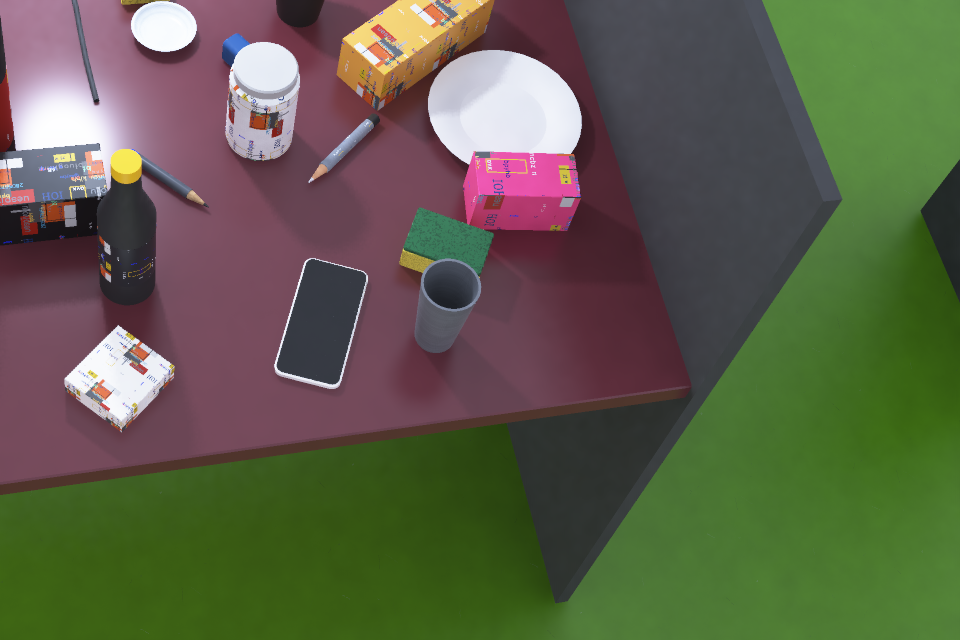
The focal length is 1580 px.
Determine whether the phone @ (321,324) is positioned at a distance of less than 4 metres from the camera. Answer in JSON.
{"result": true}

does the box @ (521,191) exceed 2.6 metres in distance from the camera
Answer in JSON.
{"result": false}

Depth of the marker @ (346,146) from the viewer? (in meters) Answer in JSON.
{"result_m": 1.87}

